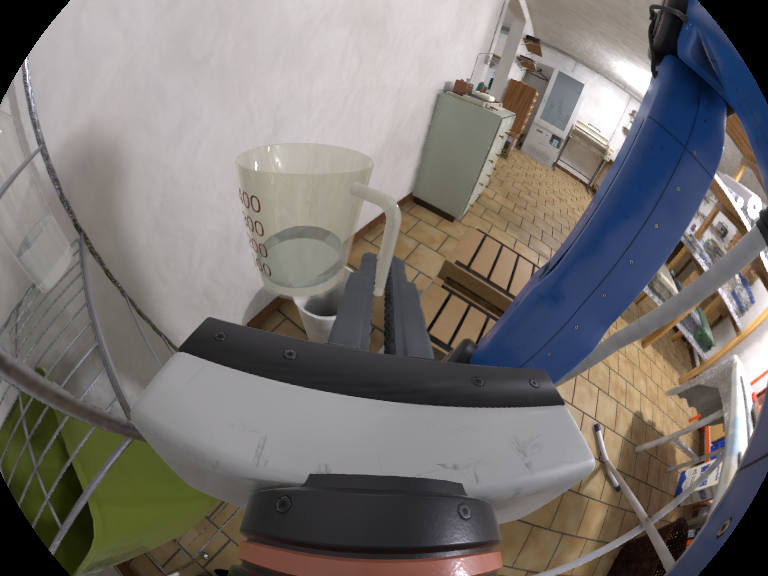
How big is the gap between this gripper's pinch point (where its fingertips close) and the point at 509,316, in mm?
149

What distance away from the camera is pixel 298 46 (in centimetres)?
41.4

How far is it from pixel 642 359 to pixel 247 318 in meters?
2.63

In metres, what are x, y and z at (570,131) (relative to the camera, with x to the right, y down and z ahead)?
(3.152, -2.645, 2.951)

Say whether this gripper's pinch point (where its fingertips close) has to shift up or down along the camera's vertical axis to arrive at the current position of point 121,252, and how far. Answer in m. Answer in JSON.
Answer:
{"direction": "up", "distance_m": 0.061}

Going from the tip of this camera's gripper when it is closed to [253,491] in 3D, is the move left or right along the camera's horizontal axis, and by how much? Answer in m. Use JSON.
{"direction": "left", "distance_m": 0.028}

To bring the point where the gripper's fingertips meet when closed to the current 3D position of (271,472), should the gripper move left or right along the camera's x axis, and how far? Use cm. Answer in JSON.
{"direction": "left", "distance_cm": 2.0}

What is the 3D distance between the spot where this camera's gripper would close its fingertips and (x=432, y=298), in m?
0.54

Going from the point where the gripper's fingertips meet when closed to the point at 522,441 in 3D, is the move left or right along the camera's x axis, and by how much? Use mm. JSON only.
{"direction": "right", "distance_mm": 39}

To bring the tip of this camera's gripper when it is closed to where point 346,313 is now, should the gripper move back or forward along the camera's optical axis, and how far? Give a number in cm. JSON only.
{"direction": "back", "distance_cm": 9.2}

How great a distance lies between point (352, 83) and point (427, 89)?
61.6 cm

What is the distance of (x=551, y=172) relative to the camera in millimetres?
3346

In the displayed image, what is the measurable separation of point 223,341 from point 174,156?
56.7 centimetres

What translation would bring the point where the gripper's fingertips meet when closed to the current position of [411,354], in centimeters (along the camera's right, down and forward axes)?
(1.3, 4.2, -11.0)

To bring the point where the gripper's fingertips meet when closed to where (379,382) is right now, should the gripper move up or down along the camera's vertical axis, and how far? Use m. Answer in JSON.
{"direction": "down", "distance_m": 0.042}

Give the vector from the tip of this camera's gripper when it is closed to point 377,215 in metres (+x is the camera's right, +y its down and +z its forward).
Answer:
(-0.036, -0.407, 1.250)

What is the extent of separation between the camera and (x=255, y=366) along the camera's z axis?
0.06 meters

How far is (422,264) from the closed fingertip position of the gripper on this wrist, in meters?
1.19

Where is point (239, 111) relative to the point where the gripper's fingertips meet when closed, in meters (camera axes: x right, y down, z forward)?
(-0.332, -0.393, 0.221)

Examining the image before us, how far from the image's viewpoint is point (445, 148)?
1356mm
